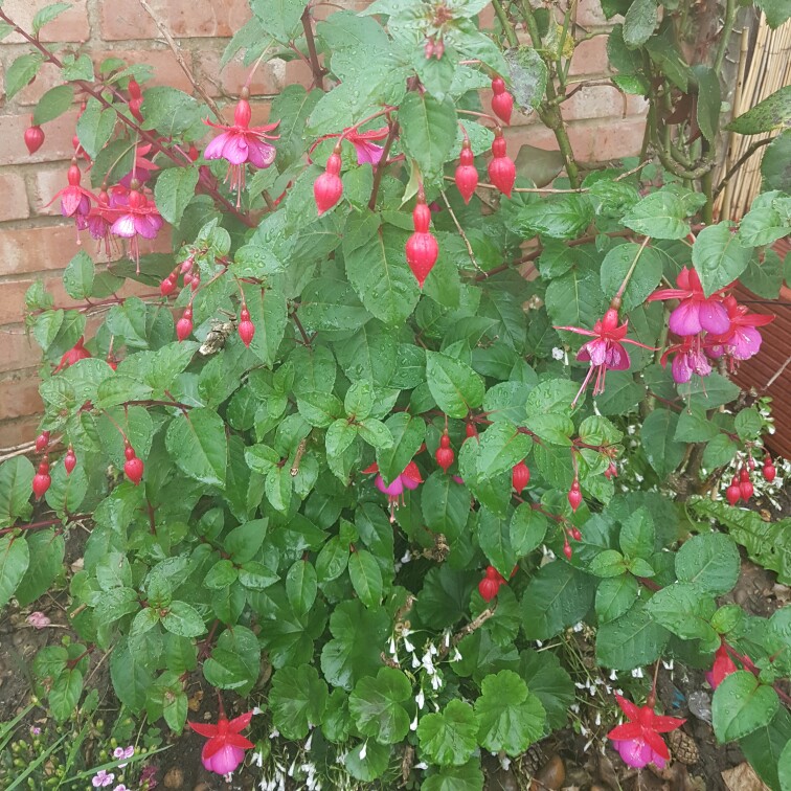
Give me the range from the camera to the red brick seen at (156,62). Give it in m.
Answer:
1.58 m or so.
